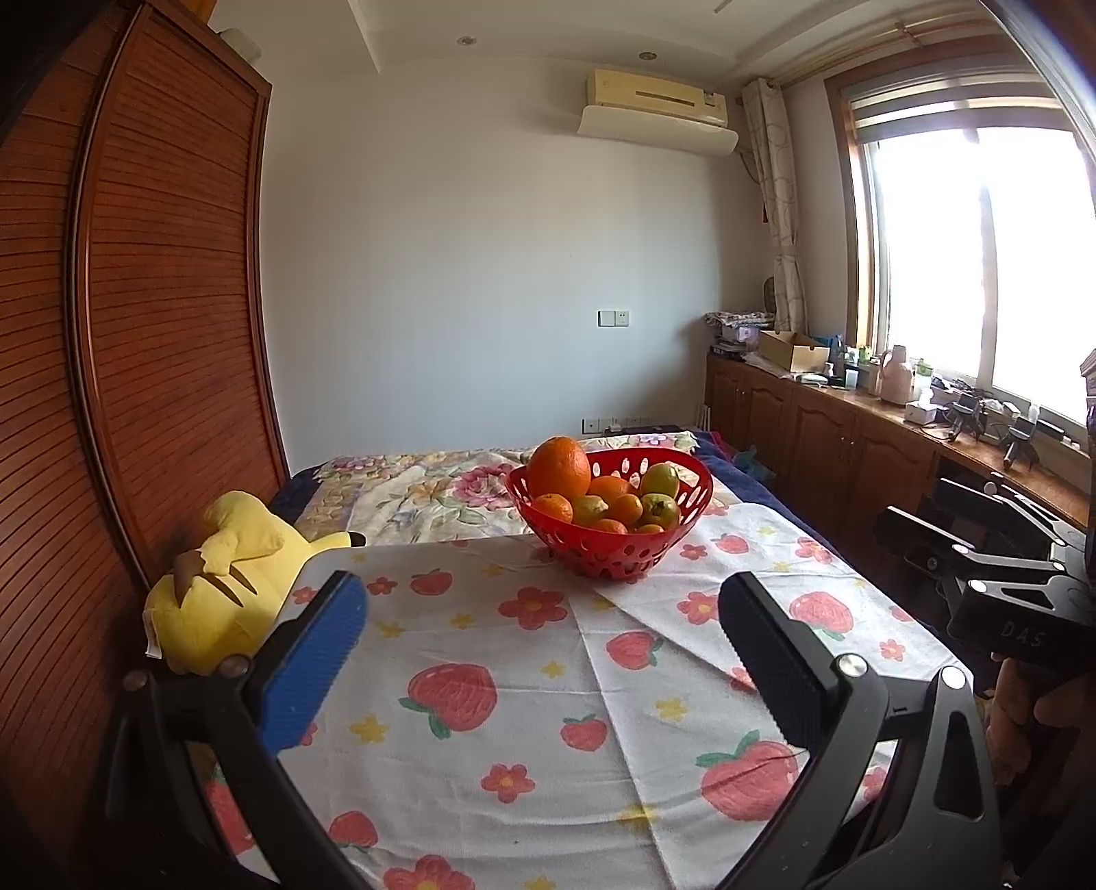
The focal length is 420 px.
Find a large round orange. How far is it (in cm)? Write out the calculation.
Pixel: (557, 467)
Endpoints: (526, 468), (590, 468)
Size in pixels = 590 − 526 = 64 px
True size ≈ 7.4 cm
Distance = focal length × true size ÷ size in pixels = 420 × 7.4 ÷ 64 = 48.6 cm
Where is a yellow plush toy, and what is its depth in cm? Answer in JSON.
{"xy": [218, 604], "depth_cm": 43.6}
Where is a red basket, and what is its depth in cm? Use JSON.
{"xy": [595, 554], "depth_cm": 40.5}
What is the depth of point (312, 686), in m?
0.073
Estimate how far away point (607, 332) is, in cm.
215.6
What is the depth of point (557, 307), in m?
2.067
